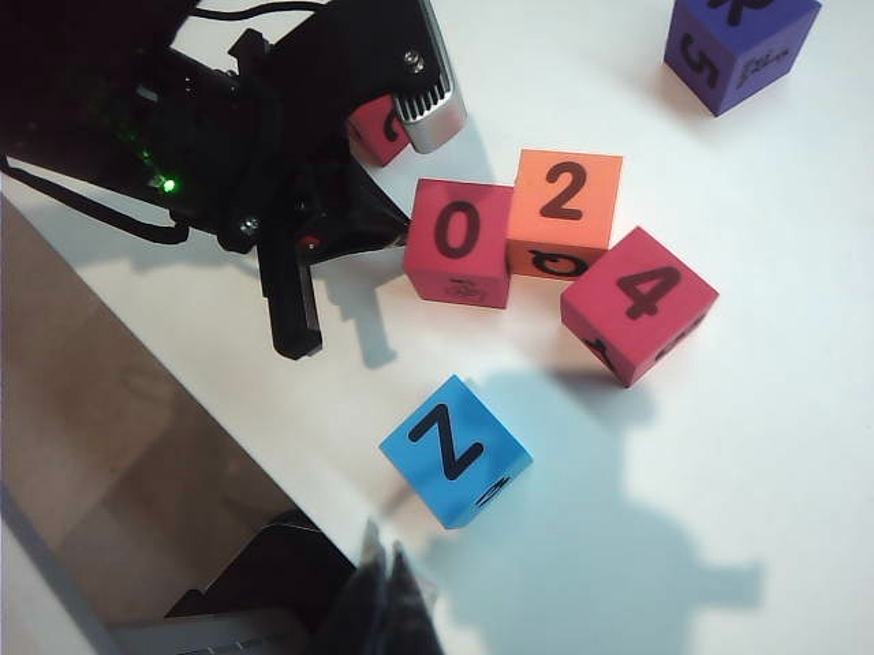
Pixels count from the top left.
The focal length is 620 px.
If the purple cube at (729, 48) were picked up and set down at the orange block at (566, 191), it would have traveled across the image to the left.
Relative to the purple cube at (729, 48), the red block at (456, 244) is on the left in the image.
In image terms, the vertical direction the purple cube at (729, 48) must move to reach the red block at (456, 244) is down.
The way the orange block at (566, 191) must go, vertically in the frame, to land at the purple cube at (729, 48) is up.
